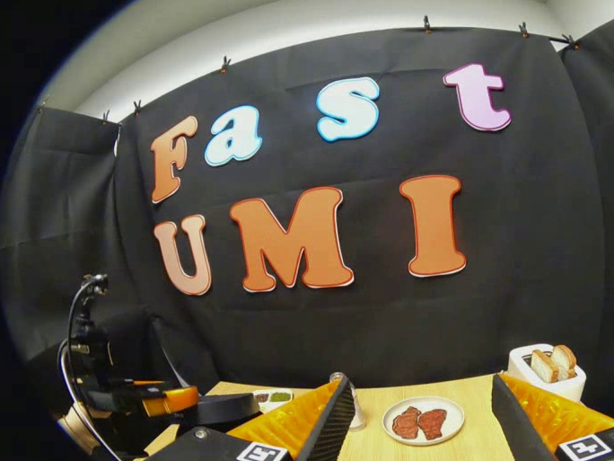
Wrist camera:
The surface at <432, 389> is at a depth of 643 millimeters.
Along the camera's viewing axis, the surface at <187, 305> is 1029 millimeters out.
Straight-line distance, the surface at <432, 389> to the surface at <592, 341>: 614 millimeters.
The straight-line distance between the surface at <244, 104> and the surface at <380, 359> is 1046 millimeters.
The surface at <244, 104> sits 904 millimeters from the camera.
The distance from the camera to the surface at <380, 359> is 776 millimeters.
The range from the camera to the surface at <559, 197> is 581 millimeters.
